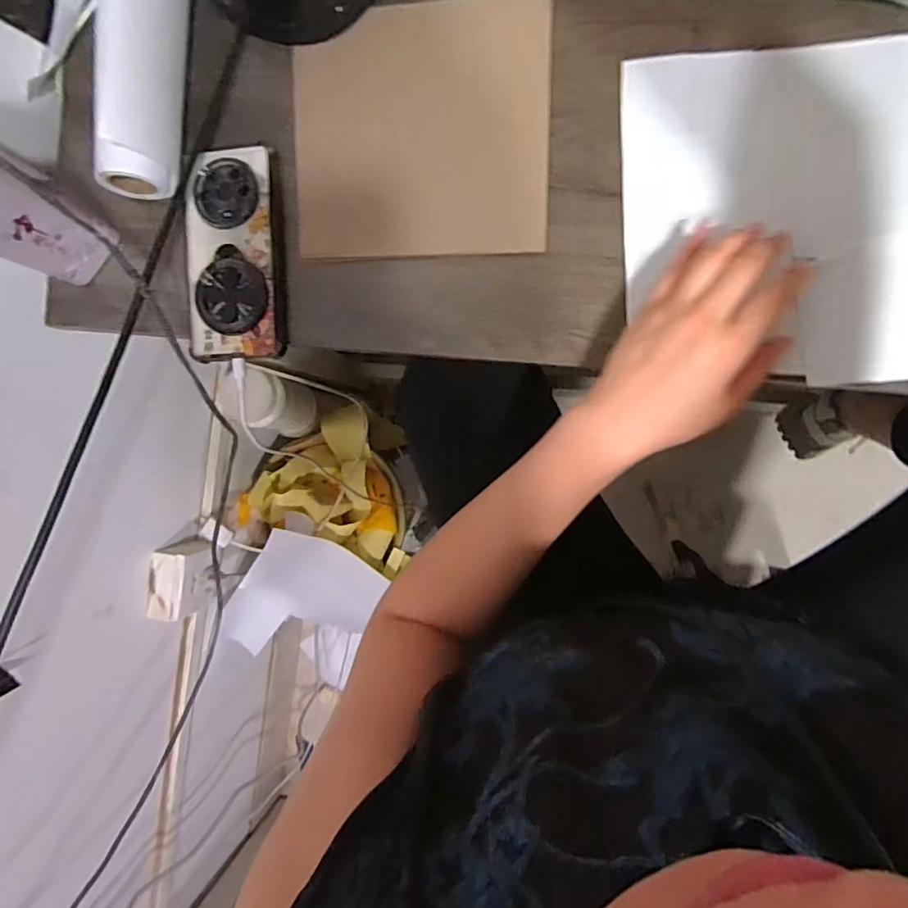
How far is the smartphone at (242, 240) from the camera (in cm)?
44.3
